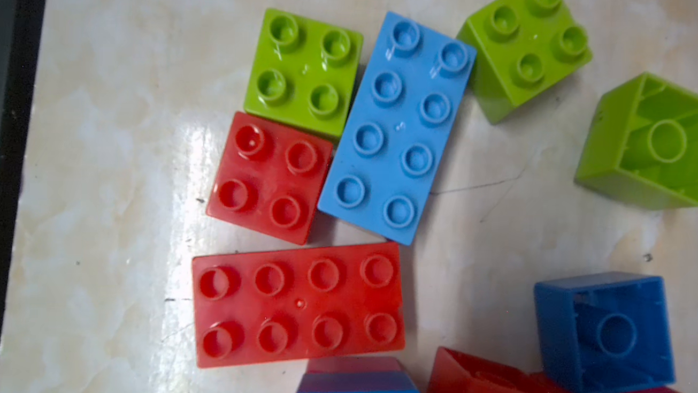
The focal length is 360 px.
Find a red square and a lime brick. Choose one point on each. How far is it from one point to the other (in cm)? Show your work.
Red square: at (273, 168), depth ≈ 11.0 cm
Lime brick: at (530, 43), depth ≈ 11.6 cm
Offset in the image plane ≈ 9.0 cm
Depth offset = 11.6 − 11.0 = 0.6 cm
Total distance = √(offset in the image plane² + depth offset²) = √(9.0² + 0.6²) = 9.0 cm
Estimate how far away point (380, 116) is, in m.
0.113
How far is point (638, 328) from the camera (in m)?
0.117
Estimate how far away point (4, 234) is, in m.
0.123
